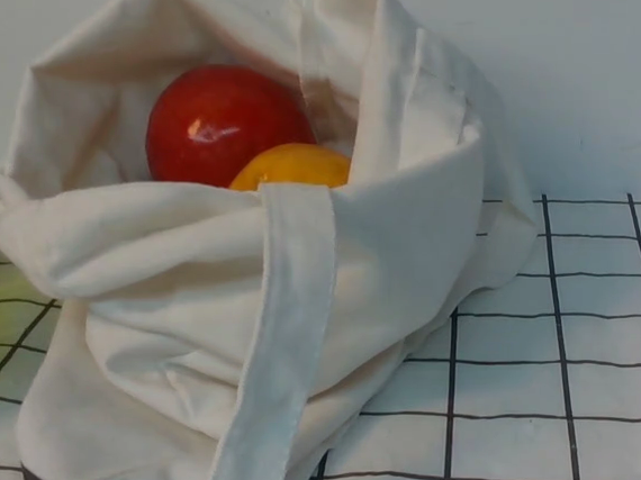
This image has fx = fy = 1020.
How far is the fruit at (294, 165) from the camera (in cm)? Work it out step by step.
Physical size ~ 4.9 cm
Endpoints: (244, 167), (350, 164)
Apparent size = sqrt((350 - 244)**2 + (167 - 164)**2) = 106 px
Distance from the camera = focal length * physical size / apparent size = 1020 * 4.9 / 106 = 47.2 cm
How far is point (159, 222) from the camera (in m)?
0.385
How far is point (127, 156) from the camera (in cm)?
51.7
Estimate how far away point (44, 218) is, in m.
0.393
